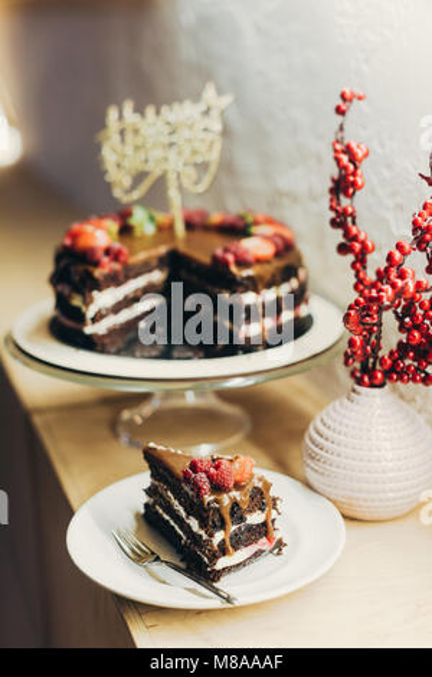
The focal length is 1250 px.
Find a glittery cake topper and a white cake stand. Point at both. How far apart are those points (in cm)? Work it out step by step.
Glittery cake topper: at (163, 149), depth ≈ 124.8 cm
White cake stand: at (176, 378), depth ≈ 106.6 cm
Gap across the image ≈ 22.3 cm
Depth gap = 124.8 - 106.6 = 18.2 cm
Straight-line distance = √(gap across the image² + depth gap²) = √(22.3² + 18.2²) = 28.8 cm
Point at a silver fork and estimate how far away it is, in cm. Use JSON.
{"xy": [153, 558], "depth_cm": 94.8}
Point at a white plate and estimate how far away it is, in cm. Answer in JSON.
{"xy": [174, 369], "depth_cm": 108.5}
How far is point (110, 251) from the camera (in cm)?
120.3
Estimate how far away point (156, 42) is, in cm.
160.6
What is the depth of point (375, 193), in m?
1.106
